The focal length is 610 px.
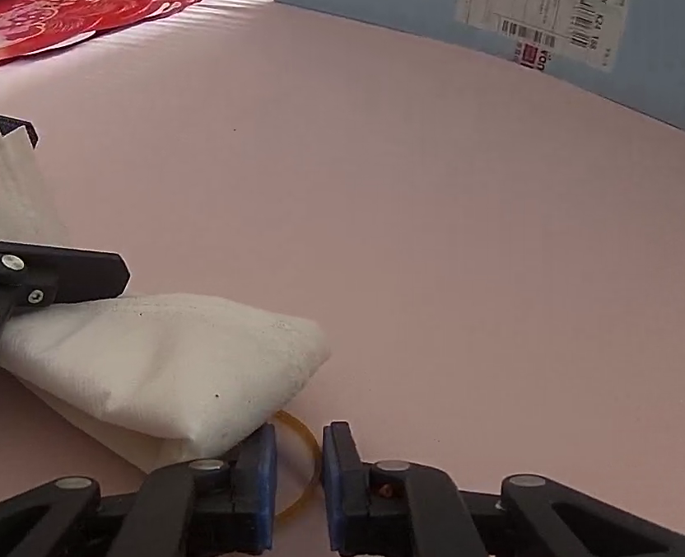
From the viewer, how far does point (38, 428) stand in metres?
0.169

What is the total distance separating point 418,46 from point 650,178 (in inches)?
8.20

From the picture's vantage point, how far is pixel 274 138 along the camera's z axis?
0.316 m

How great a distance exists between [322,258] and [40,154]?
0.169 m

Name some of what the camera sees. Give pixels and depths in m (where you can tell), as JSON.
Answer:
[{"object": "thin rubber band", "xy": [312, 447]}, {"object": "shopping bag", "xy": [173, 367], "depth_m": 0.137}, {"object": "red paper cutting", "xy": [49, 25], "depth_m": 0.452}, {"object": "pink table", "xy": [461, 203], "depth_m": 0.281}]

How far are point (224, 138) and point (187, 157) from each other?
0.086ft

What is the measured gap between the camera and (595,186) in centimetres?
30.6

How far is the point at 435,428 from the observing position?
184mm

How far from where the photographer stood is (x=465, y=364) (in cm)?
20.5

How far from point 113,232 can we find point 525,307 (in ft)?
0.556

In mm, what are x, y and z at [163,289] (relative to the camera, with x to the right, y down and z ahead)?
(-66, 4, 221)

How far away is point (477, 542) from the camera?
7.3 centimetres

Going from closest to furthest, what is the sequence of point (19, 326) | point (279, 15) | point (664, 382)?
point (19, 326), point (664, 382), point (279, 15)

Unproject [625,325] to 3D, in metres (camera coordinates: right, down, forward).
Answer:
(0.112, 0.018, 0.225)

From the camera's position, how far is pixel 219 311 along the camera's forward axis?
0.522ft

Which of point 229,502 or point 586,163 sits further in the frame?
point 586,163

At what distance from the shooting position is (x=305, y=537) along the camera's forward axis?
0.152 metres

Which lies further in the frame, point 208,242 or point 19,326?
point 208,242
